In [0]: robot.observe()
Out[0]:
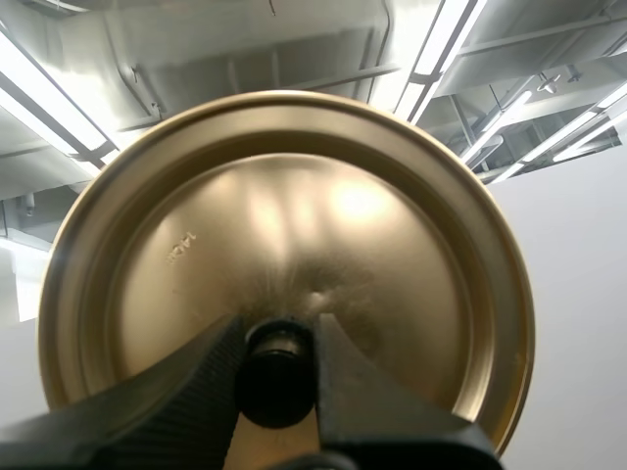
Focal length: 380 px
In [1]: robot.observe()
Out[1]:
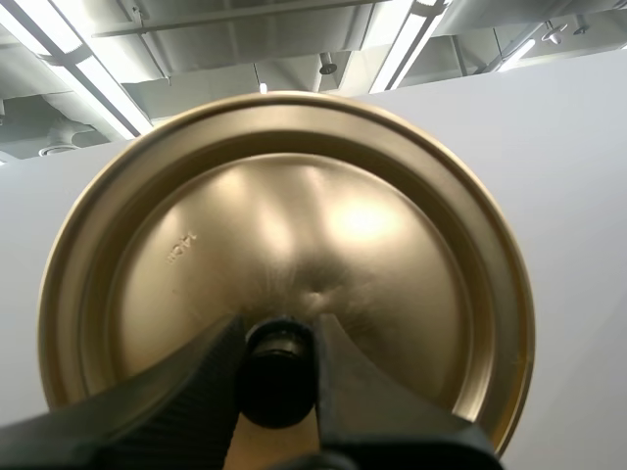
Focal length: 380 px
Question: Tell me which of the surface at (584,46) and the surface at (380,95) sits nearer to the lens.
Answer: the surface at (380,95)

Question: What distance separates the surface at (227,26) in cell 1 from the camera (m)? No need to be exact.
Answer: ~2.0 m

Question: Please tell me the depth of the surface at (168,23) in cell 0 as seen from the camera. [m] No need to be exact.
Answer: ~1.7 m

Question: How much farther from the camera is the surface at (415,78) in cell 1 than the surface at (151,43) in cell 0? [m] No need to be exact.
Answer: 2.2 m

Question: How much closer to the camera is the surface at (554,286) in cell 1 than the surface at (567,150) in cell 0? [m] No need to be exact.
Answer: 4.1 m

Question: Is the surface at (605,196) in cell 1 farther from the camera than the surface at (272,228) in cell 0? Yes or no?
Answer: yes

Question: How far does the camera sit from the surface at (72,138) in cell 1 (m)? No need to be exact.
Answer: ~3.2 m

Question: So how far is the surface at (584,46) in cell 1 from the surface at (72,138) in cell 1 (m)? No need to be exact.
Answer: ~4.3 m

